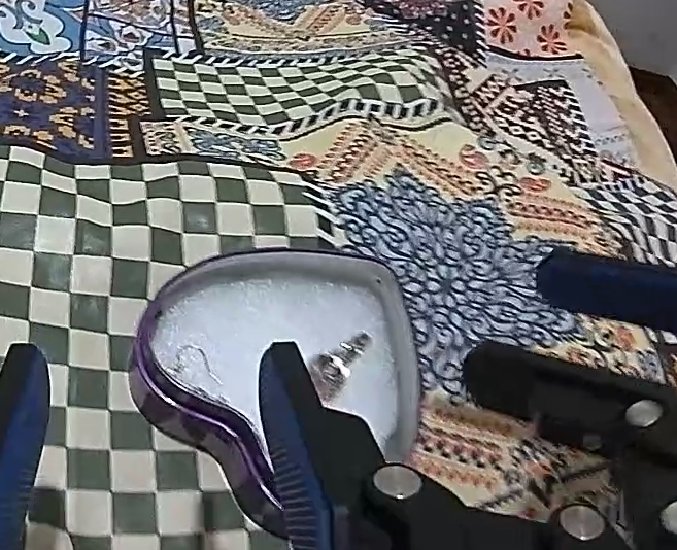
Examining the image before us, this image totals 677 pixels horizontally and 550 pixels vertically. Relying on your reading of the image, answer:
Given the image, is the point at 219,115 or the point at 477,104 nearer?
the point at 219,115

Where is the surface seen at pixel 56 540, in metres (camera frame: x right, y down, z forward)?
(-0.079, 0.083, 0.166)

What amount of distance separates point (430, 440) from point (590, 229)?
0.15 meters

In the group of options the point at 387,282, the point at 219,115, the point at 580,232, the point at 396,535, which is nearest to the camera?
the point at 396,535

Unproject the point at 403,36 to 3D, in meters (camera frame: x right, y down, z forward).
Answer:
(0.059, -0.188, 0.487)

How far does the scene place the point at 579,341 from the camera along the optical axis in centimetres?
26.6

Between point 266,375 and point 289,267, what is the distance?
4.54 inches

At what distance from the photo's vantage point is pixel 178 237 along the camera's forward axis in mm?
246

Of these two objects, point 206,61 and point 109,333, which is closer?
point 109,333

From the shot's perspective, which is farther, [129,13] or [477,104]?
[477,104]

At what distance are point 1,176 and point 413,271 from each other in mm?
183

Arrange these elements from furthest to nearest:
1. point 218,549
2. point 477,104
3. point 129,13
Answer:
point 477,104 → point 129,13 → point 218,549

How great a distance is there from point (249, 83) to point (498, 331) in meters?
0.23

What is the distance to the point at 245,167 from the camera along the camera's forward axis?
283 millimetres

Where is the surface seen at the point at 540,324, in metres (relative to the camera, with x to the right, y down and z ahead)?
(0.091, 0.023, 0.272)

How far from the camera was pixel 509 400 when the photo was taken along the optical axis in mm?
152

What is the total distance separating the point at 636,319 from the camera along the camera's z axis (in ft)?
0.54

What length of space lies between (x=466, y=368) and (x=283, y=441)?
66 mm

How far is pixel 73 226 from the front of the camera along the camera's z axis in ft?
0.74

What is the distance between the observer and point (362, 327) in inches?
9.05

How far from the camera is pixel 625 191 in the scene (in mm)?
450

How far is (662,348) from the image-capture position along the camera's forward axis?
1.040 feet
